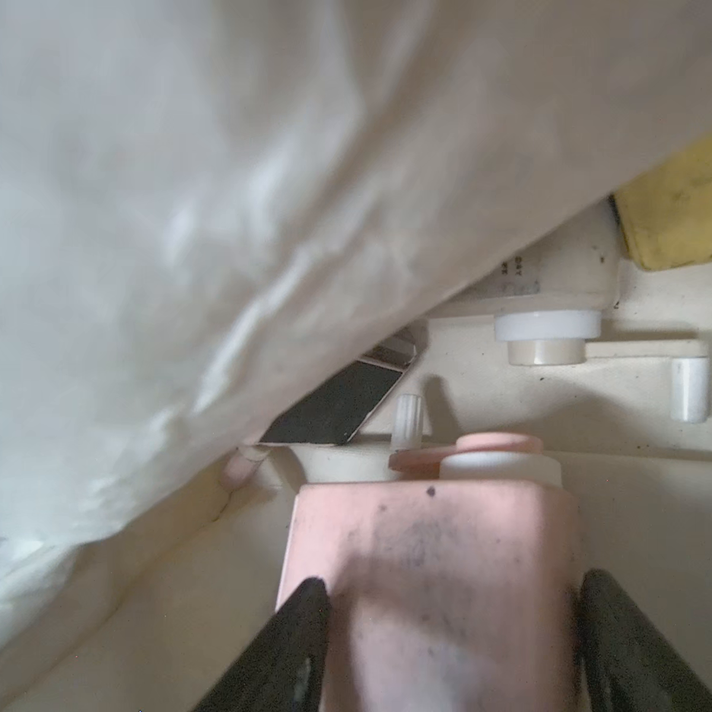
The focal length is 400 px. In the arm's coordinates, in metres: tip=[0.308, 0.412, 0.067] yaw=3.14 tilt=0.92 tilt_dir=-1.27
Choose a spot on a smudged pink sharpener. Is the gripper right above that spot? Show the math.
Smudged pink sharpener: at (433, 542)
Going straight down, the gripper lands at: (409, 587)
Offset right in the image ≈ 0.009 m
Offset up in the image ≈ 0.010 m
Image right, in the arm's axes = (cos(yaw), sin(yaw)) = (cos(3.14), sin(3.14)) = (-1.000, 0.002)
Image up, in the arm's axes = (-sin(yaw), cos(yaw)) = (-0.002, -1.000)
Move = offset right * image right + offset up * image up = 0.009 * (-1.000, 0.002) + 0.010 * (-0.002, -1.000) = (-0.009, -0.010) m
Target = tip + move = (0.308, 0.412) + (-0.009, -0.010) = (0.299, 0.402) m
Distance to move = sqrt((-0.009)^2 + (-0.010)^2) = 0.013 m
Lined up (within 0.02 m)? 0.013 < 0.02, so yes
